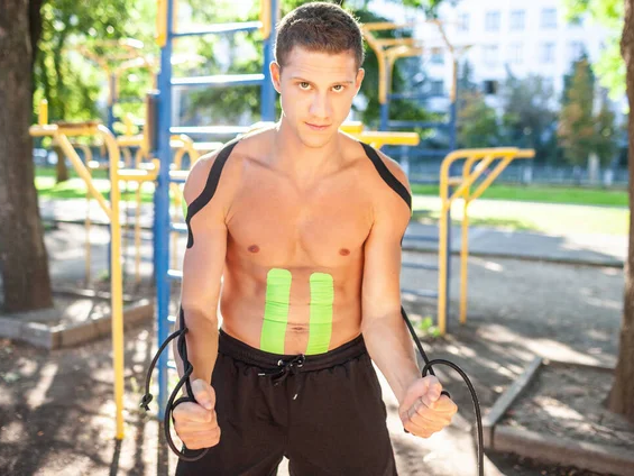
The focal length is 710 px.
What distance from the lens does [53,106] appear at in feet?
54.6

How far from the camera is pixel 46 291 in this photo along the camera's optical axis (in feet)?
20.6

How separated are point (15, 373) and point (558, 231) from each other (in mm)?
11293

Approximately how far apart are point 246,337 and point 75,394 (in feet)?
9.31

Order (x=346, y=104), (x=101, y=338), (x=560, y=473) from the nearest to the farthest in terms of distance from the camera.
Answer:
1. (x=346, y=104)
2. (x=560, y=473)
3. (x=101, y=338)

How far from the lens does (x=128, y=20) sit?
14.8 meters

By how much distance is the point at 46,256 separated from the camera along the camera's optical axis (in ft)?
20.7

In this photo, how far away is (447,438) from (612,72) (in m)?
12.1

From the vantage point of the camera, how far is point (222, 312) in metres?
2.17

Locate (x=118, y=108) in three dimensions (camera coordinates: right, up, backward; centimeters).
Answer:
(-629, 411, -2247)

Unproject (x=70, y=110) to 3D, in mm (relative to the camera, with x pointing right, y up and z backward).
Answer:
(-6912, 3566, -19836)

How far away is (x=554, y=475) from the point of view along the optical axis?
11.6 feet

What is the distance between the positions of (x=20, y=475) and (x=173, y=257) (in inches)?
204

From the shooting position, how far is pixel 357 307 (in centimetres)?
214

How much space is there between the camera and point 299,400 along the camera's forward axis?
205cm

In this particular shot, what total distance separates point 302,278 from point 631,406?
8.81ft

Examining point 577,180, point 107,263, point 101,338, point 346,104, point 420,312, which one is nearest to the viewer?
point 346,104

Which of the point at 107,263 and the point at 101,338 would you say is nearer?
the point at 101,338

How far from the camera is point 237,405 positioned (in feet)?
6.70

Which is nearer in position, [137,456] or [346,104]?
[346,104]

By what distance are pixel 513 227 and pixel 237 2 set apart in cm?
890

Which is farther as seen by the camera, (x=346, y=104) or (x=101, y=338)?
(x=101, y=338)

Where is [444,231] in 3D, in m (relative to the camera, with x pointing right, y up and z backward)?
(1.04, 0.05, -5.82)
